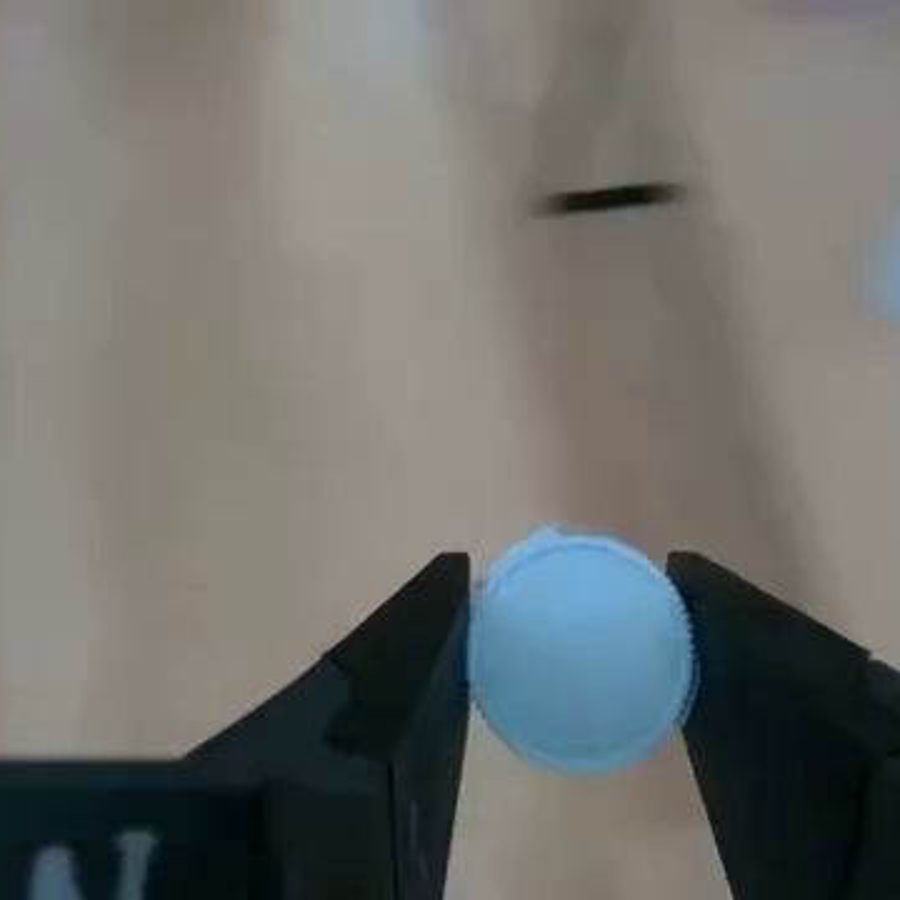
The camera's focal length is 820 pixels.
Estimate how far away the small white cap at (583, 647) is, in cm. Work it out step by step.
Actual size ≈ 2.5 cm
Edge pixels: (562, 768), (603, 539)
Apparent size = √((603 - 562)² + (768 - 539)²) = 233 px
Distance from the camera = focal length × actual size / apparent size = 820 × 2.5 / 233 = 8.8 cm
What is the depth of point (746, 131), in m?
0.267
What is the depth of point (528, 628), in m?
0.089
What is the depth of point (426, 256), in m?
0.405
